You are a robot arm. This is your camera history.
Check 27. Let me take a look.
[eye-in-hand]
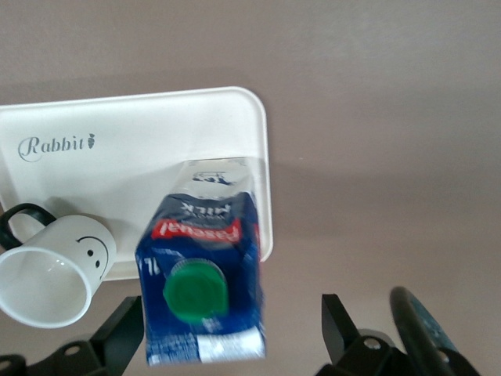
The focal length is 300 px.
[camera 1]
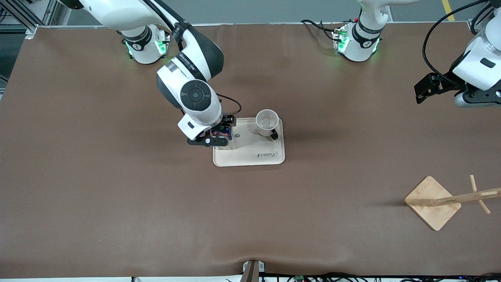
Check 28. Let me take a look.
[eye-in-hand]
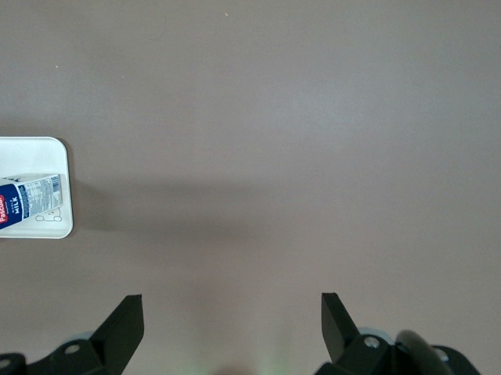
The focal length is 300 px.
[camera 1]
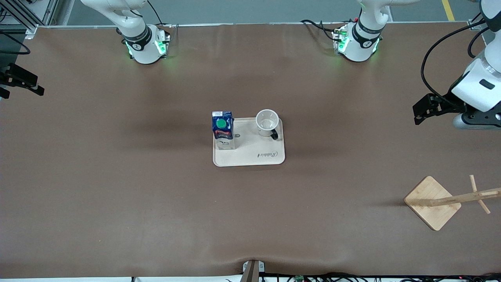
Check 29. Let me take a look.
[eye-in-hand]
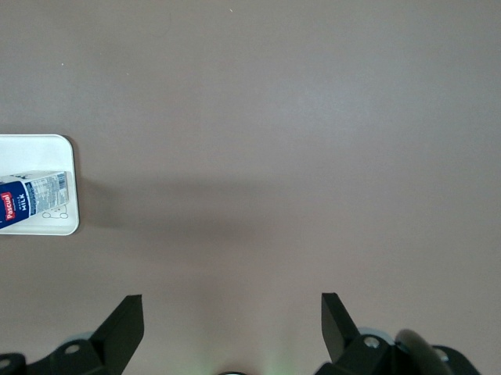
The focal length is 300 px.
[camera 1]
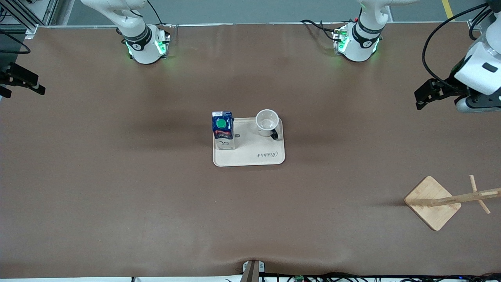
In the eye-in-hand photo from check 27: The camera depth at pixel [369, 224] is 39 centimeters.
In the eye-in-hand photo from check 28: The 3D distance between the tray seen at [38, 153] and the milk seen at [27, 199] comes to 13 centimeters.
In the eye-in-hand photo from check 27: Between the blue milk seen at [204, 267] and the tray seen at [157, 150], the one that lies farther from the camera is the tray.
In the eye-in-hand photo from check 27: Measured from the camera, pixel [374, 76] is 33 centimeters away.
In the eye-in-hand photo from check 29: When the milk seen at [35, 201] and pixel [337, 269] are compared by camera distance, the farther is pixel [337, 269].
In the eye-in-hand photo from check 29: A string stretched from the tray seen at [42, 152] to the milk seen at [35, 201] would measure 14 centimeters.
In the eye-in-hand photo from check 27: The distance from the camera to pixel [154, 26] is 30 centimeters.
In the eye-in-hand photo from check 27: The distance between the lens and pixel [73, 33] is 30 centimeters.
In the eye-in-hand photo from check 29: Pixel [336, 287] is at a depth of 65 centimeters.
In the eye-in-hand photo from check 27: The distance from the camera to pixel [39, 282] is 32 centimeters.
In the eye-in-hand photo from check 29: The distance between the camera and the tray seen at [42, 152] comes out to 64 centimeters.
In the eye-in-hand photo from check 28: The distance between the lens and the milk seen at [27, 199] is 55 centimeters.
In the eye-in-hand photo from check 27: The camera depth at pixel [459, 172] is 37 centimeters.
